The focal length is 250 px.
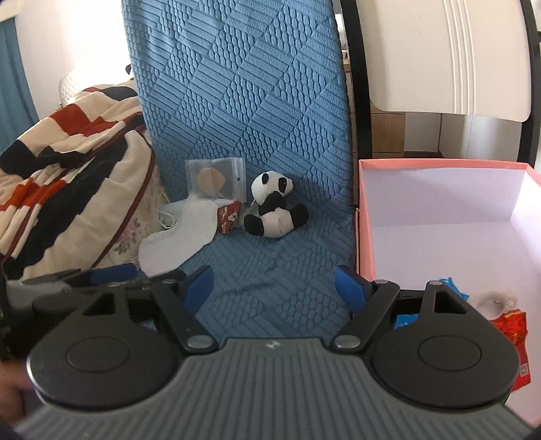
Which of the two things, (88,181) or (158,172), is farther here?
(158,172)

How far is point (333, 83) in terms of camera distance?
0.956ft

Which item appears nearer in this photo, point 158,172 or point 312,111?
point 312,111

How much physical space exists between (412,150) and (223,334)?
1.29m

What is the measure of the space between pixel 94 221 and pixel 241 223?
0.25 m

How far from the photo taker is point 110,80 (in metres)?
1.18

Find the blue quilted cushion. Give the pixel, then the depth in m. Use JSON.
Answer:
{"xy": [243, 112], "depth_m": 0.357}

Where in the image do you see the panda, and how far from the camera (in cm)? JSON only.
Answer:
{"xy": [274, 210], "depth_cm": 38.3}

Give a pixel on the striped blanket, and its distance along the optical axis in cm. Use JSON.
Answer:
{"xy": [71, 162], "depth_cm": 38.8}

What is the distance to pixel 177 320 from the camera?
0.206 ft

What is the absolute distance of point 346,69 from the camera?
0.945 feet

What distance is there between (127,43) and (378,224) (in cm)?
53.9

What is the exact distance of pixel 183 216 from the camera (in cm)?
45.8

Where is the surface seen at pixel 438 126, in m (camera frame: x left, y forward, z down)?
(-0.852, 1.063, -0.423)

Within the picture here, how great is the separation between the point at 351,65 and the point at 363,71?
0.69 inches

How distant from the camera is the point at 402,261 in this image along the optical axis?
314mm

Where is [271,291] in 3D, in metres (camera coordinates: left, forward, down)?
(0.006, 0.319, 0.112)

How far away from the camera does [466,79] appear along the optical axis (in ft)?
0.78

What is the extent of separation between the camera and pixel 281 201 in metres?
0.38

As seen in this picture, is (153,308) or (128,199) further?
(128,199)
